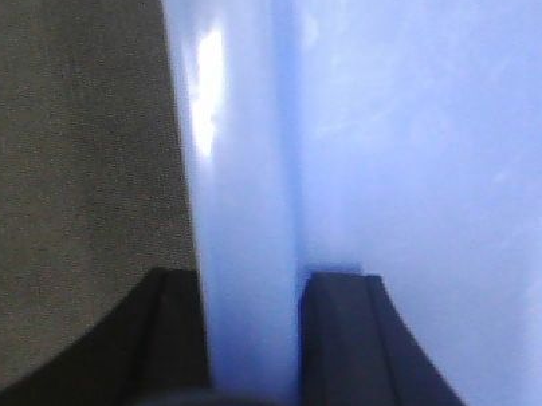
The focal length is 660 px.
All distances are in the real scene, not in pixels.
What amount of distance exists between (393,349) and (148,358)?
0.107 ft

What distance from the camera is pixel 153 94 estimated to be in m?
0.332

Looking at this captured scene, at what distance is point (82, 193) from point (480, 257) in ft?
0.774

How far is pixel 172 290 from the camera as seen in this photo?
0.332 feet

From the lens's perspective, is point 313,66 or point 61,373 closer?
point 61,373

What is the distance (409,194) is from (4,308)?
0.840 ft

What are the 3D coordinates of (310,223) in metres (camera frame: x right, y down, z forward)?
(0.008, 0.004, 0.133)

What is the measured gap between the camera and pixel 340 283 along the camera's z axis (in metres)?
0.112

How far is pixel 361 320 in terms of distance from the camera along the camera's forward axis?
99 millimetres

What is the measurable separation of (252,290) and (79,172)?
0.843ft

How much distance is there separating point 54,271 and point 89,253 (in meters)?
0.019

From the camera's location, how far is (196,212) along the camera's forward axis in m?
0.093

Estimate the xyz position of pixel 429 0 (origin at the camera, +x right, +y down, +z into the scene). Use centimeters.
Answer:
(3.0, -3.8, 12.5)

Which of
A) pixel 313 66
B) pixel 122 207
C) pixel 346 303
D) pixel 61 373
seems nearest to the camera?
pixel 61 373

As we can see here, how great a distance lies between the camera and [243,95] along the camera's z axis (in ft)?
0.322

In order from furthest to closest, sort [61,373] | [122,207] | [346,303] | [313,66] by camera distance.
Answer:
1. [122,207]
2. [313,66]
3. [346,303]
4. [61,373]

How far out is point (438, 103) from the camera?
5.11 inches

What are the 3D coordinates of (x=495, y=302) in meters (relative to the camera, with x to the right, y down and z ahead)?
(0.047, 0.021, 0.142)

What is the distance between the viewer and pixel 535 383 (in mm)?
150

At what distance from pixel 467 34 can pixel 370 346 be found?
0.219ft

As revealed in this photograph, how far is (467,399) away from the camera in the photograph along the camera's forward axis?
15.2cm

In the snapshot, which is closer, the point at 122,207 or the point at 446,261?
the point at 446,261
